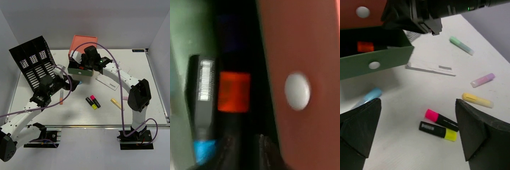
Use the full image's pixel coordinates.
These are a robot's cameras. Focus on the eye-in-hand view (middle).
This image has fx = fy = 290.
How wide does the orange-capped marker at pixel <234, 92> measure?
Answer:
1.0in
